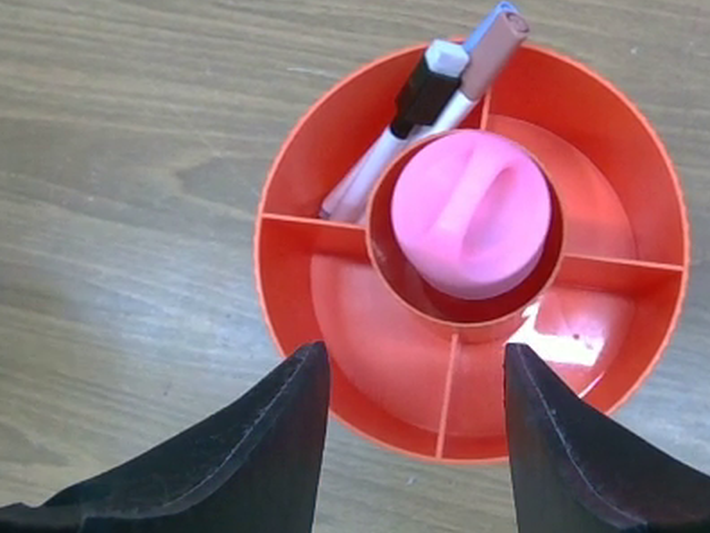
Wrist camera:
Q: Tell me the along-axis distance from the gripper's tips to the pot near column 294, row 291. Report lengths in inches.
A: 3.4 in
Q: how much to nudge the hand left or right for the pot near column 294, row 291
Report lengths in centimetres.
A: 4.9 cm left
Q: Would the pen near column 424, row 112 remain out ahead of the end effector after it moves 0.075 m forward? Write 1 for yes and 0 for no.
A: 1
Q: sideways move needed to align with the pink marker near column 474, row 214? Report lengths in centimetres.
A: 1.4 cm right
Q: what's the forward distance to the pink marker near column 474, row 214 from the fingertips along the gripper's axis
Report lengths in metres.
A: 0.043 m
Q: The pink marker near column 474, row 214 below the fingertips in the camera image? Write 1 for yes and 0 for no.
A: 0
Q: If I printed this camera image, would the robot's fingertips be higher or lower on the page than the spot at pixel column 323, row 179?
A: lower
